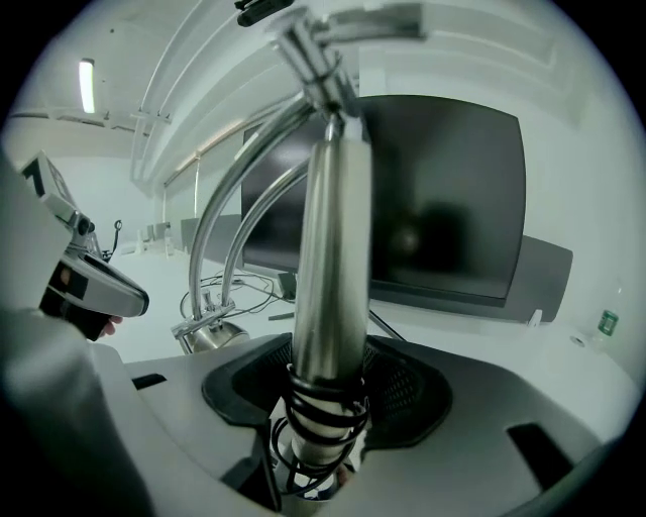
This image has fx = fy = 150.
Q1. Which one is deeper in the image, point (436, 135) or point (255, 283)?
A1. The farther one is point (255, 283).

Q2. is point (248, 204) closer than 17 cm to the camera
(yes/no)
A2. No.

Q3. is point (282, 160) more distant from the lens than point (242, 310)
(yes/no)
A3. No.

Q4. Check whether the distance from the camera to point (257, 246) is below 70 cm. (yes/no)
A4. Yes.

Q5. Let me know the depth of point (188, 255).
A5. 81.3 cm from the camera.

